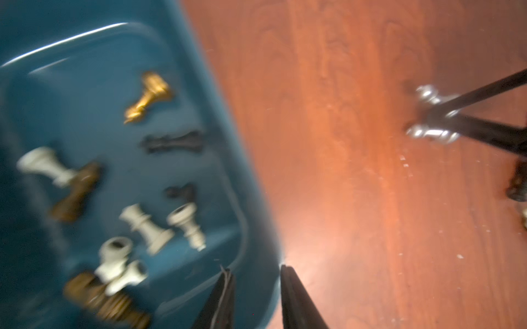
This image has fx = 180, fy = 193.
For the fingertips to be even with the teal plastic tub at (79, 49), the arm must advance 11.0 cm.
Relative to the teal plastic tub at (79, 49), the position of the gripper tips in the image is lower.
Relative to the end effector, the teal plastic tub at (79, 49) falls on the left.
